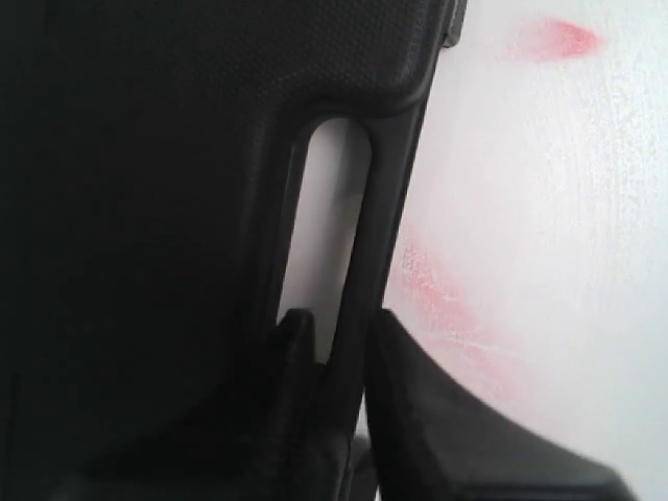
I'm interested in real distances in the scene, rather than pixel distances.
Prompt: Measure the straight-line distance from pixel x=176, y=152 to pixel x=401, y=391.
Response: Around 10.7 centimeters.

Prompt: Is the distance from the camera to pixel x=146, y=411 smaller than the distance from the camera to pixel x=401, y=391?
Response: No.

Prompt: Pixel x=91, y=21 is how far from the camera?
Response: Around 15.2 centimeters.

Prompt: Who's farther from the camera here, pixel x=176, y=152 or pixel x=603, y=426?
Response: Pixel x=603, y=426.

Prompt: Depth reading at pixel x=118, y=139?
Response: Around 15.8 centimeters.

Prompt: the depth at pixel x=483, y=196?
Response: Around 20.1 centimeters.

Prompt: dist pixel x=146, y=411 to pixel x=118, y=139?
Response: Around 8.9 centimeters.

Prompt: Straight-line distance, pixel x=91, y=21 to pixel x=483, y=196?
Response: Around 14.6 centimeters.

